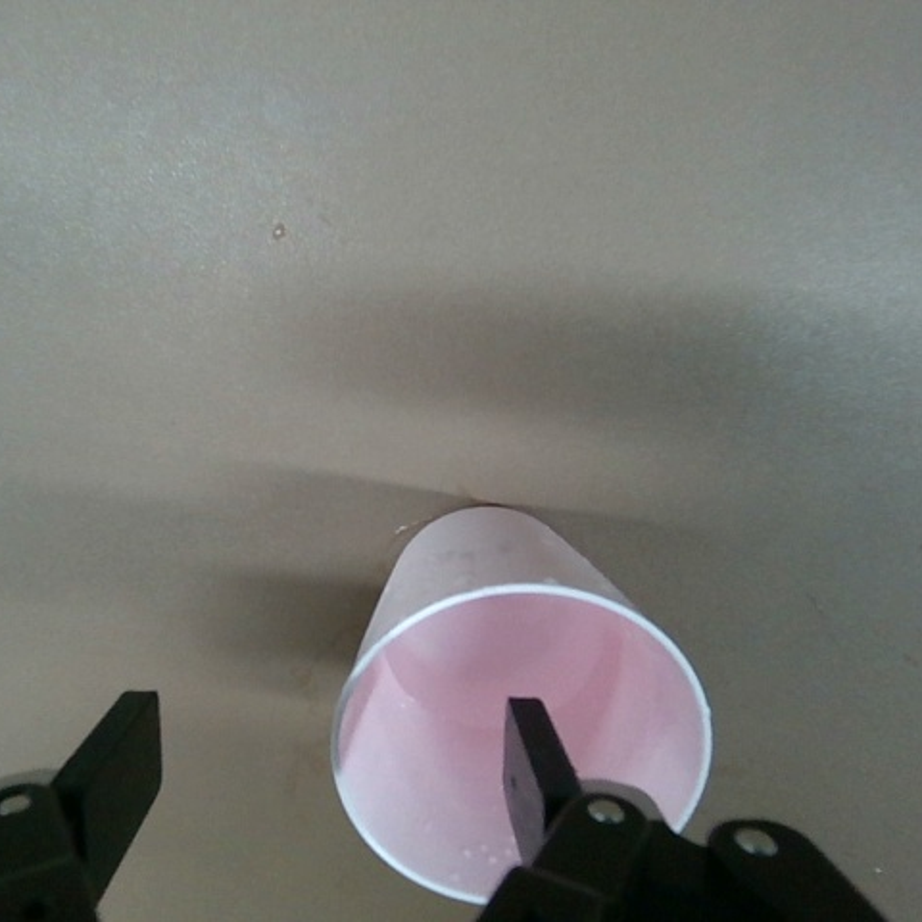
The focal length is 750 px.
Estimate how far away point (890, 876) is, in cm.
25.3
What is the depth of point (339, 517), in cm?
22.6
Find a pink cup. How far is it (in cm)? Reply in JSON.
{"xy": [494, 613], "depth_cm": 22.9}
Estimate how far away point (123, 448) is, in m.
0.223
